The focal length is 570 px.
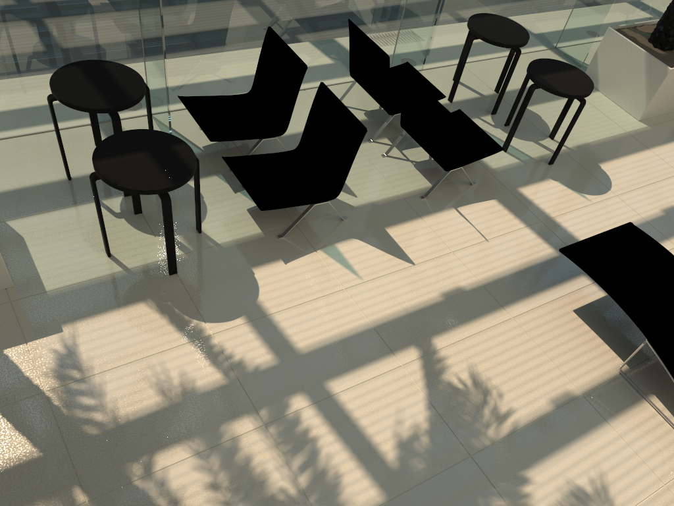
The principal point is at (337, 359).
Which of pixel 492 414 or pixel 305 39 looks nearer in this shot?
pixel 492 414

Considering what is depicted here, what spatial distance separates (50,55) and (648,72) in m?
6.41

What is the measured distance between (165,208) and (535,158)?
418 cm

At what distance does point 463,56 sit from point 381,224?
251 cm

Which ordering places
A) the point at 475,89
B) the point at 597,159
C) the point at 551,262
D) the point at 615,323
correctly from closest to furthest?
the point at 615,323
the point at 551,262
the point at 597,159
the point at 475,89

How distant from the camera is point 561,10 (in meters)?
7.39

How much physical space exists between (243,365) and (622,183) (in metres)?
4.73

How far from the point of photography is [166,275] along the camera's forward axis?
4364mm

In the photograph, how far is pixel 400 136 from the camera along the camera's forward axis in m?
5.66

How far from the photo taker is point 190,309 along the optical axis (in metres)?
4.21

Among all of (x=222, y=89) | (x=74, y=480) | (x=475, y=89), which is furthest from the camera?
(x=475, y=89)

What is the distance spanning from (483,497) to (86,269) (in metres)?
3.27

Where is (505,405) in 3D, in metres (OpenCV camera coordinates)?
(1.22, 0.33, 4.17)

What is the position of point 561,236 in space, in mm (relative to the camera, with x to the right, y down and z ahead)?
(2135, -1173, 5449)

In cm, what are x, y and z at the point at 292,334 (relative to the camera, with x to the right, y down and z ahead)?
(-33, -19, 423)

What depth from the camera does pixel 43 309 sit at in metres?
4.01

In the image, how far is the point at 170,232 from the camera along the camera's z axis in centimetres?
406

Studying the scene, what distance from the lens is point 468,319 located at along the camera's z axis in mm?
4611

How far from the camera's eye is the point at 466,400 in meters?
4.13

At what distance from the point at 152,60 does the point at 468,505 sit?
174 inches

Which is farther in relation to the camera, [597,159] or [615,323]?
[597,159]

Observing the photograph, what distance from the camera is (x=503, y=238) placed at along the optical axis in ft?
17.4

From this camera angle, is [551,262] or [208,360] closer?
[208,360]
